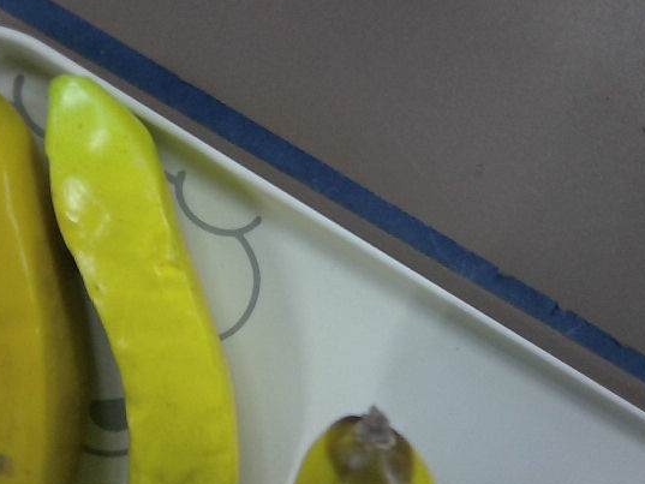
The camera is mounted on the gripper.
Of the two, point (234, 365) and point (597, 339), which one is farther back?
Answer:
Point (597, 339).
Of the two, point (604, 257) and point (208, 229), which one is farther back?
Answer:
Point (604, 257).
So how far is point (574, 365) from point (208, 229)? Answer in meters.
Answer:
0.157 metres.
